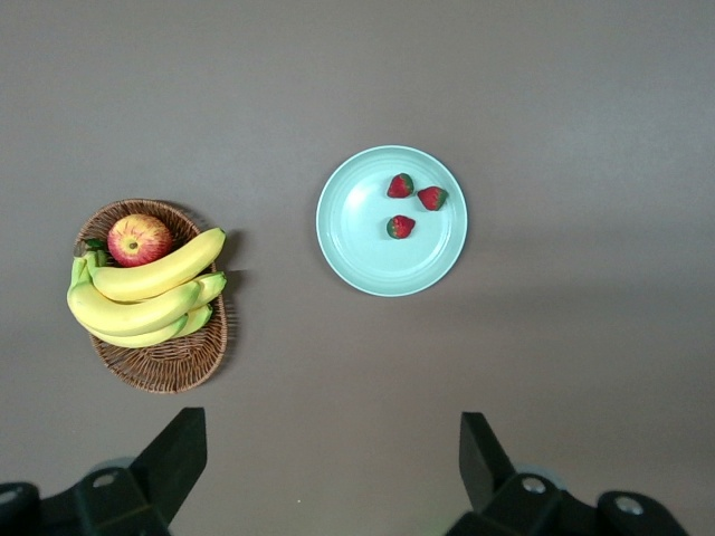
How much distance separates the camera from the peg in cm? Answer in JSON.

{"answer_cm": null}

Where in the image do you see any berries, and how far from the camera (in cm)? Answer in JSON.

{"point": [401, 185], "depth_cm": 55.5}

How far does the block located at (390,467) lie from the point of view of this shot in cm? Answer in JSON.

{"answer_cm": null}

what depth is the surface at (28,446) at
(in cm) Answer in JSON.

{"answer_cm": 69.1}

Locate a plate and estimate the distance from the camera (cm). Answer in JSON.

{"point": [369, 249], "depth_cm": 60.1}

